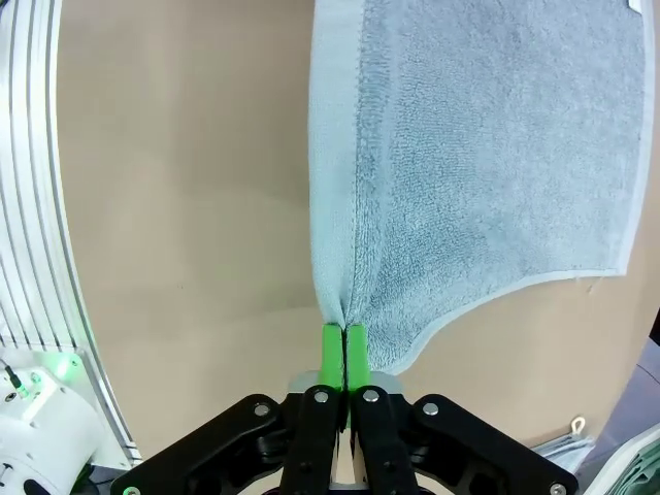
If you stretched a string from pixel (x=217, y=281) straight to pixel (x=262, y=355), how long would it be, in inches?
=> about 2.7 inches
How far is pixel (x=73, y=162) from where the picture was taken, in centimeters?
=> about 20.3 centimeters
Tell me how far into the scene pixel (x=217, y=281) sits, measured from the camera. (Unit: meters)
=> about 0.247 meters
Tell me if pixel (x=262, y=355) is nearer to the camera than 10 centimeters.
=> no
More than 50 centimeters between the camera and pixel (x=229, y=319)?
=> no
